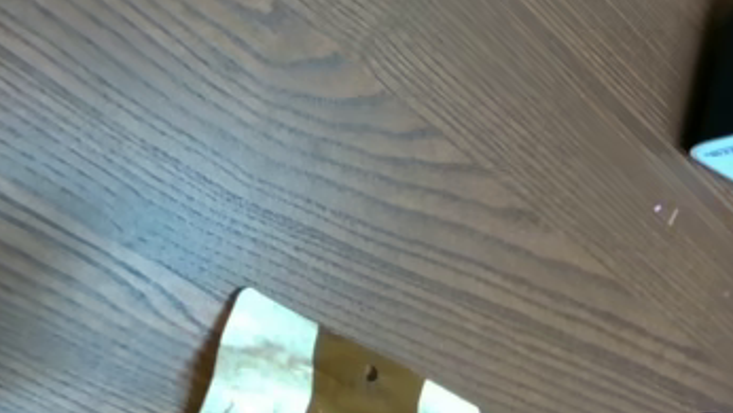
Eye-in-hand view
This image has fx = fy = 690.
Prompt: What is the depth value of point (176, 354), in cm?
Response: 27.1

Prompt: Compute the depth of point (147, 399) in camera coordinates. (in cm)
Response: 26.4

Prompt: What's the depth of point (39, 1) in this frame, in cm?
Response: 24.0

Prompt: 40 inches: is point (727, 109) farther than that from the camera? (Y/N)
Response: N.

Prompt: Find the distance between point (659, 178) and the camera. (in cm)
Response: 43.9

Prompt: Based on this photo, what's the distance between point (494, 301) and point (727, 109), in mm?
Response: 194

